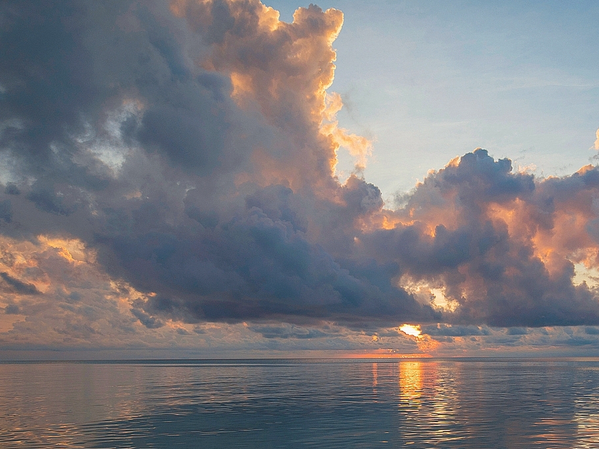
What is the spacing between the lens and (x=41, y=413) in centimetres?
5688

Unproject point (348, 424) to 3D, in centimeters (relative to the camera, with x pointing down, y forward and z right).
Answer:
(1534, 4447, 385)

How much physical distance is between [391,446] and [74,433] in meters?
21.8

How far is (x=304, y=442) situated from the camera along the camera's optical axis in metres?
36.1

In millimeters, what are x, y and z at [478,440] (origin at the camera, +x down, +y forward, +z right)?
(13234, 34100, 10839)

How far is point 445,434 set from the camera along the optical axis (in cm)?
3710

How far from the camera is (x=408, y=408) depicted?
56160mm

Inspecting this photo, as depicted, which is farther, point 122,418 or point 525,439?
point 122,418

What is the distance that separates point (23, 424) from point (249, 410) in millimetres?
17964

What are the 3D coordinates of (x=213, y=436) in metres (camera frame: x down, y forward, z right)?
(13.90, 39.28, -5.27)

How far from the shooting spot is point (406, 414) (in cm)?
5061

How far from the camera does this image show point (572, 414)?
4570 cm

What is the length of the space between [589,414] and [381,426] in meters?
18.5

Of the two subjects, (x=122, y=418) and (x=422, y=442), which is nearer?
(x=422, y=442)

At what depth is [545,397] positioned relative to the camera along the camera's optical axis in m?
63.9

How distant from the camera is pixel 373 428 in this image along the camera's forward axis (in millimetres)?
41428

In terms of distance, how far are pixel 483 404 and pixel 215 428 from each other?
28.9 m

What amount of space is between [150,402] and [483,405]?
36260mm

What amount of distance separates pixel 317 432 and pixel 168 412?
19.9 metres

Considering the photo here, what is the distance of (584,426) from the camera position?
38730 mm
